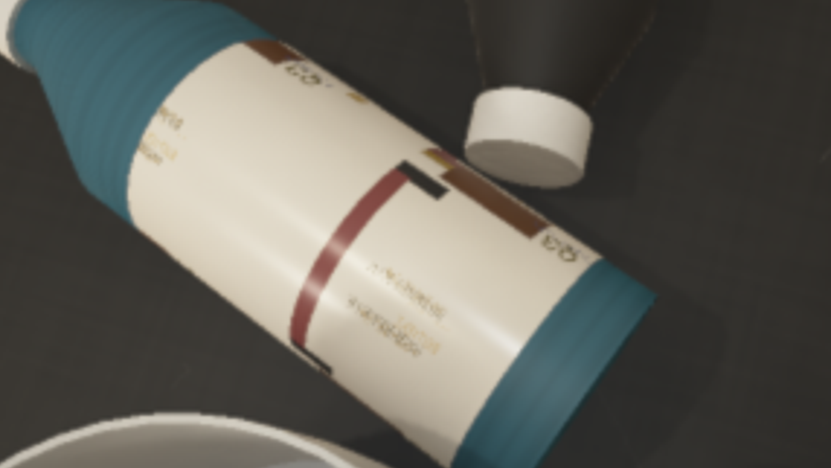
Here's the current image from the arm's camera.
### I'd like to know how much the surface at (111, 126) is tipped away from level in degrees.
27

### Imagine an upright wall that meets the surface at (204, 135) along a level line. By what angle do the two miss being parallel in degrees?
84

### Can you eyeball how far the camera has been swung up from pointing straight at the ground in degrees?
19

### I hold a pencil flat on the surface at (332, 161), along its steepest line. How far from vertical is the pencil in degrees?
73

